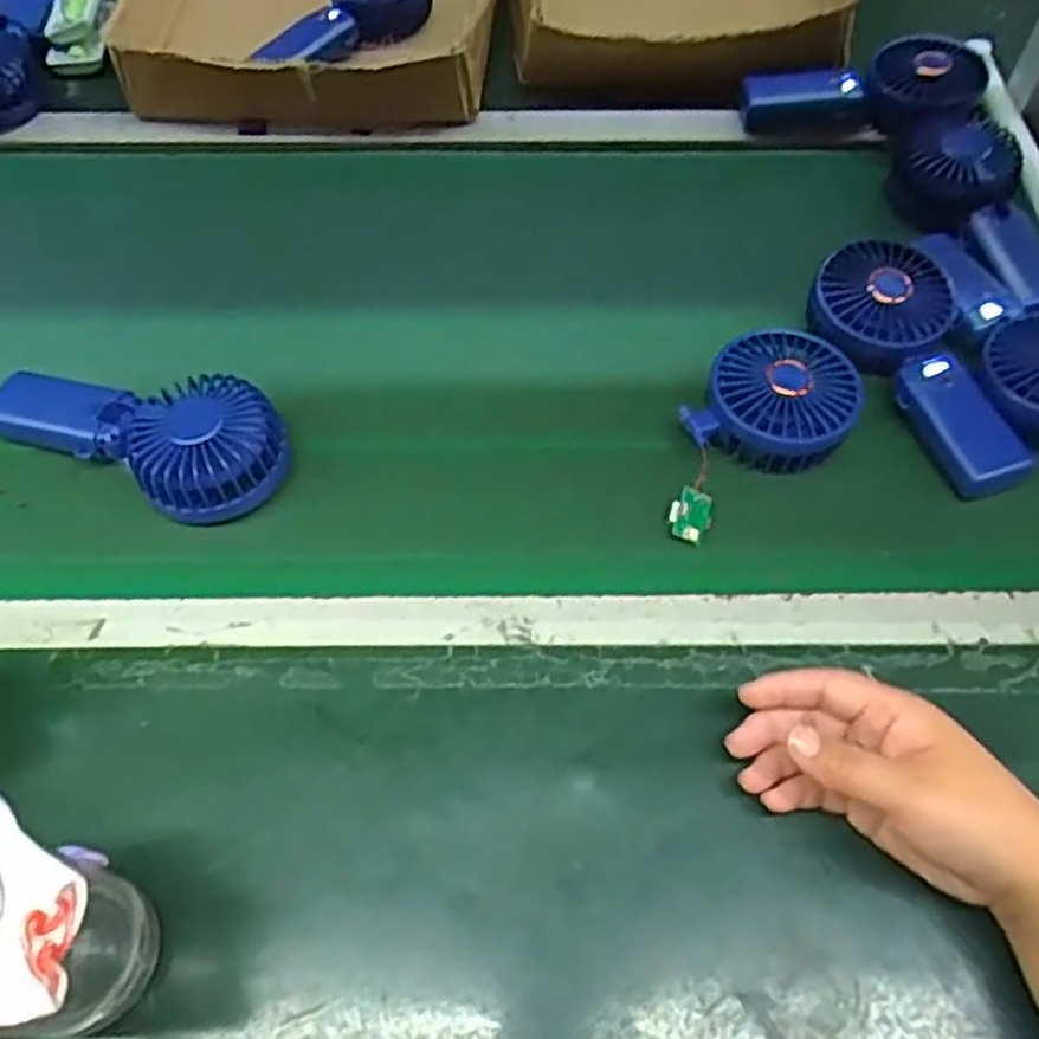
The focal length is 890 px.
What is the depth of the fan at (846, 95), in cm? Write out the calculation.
Endpoints: (743, 125), (984, 62)
Actual span: about 19.4 cm
Apparent span = sqrt((984 - 743)^2 + (125 - 62)^2) = 249 px
Distance = focal length * actual span / apparent span = 890 * 19.4 / 249 = 69.3 cm
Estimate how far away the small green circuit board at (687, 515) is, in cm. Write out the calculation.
Endpoints: (698, 489), (680, 540)
Actual span: about 3.2 cm
Apparent span = sqrt((698 - 680)^2 + (540 - 489)^2) = 54 px
Distance = focal length * actual span / apparent span = 890 * 3.2 / 54 = 52.7 cm
